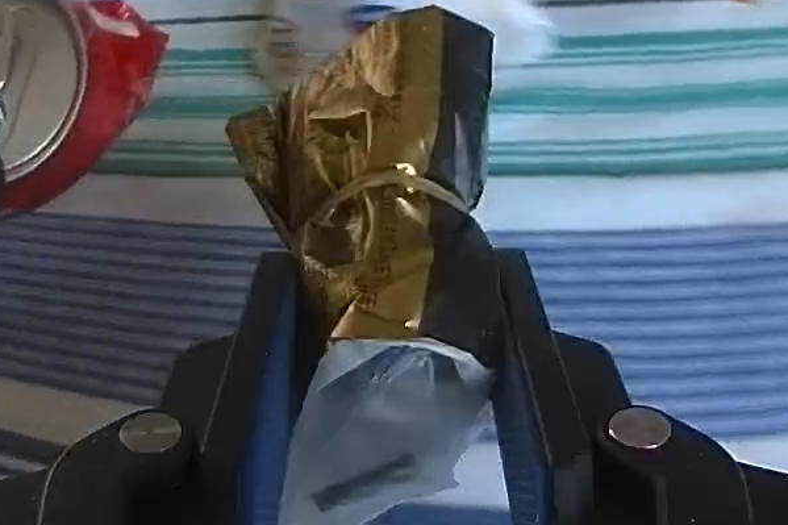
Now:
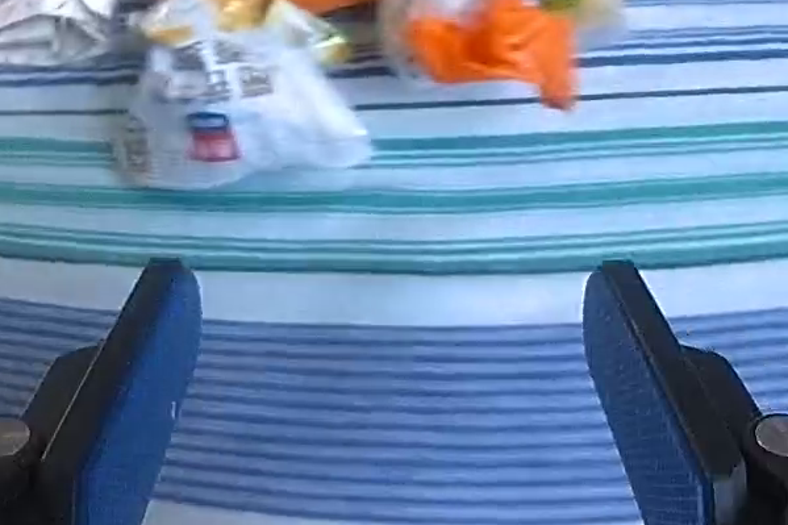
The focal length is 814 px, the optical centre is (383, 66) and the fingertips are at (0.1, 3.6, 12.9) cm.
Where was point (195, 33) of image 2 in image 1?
out of view
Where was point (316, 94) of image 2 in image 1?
out of view
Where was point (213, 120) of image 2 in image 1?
[379, 13]
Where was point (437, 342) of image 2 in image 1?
[628, 247]
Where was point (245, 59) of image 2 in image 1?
out of view
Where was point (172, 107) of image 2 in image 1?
[331, 1]
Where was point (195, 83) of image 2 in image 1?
out of view
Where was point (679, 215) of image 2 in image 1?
out of view
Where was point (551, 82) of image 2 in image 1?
out of view
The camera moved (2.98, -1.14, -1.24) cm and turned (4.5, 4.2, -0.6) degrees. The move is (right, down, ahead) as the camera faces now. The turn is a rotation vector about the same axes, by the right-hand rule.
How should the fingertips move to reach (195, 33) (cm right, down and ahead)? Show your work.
In image 1: out of view, so can't triangulate
Depth by eye: about 21.5 cm
Right of the camera = (x - centre x) * depth / focal length = (195 - 383) * 21.5 / 814 = -5.0 cm
Down from the camera = (y - centre y) * depth / focal length = (33 - 66) * 21.5 / 814 = -0.9 cm
Offset = (right, down, depth) - fingertips = (-5.0, -0.9, 21.5) - (0.1, 3.6, 12.9) = (-5.1, -4.5, 8.6) cm
Between the fingers? no
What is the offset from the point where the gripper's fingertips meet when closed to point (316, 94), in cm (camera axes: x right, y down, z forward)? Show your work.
In image 1: out of view, so can't triangulate
Depth by eye: about 21.0 cm
Right of the camera = (x - centre x) * depth / focal length = (316 - 383) * 21.0 / 814 = -1.7 cm
Down from the camera = (y - centre y) * depth / focal length = (94 - 66) * 21.0 / 814 = 0.7 cm
Offset = (right, down, depth) - fingertips = (-1.7, 0.7, 21.0) - (0.1, 3.6, 12.9) = (-1.8, -2.9, 8.1) cm
Between the fingers? no
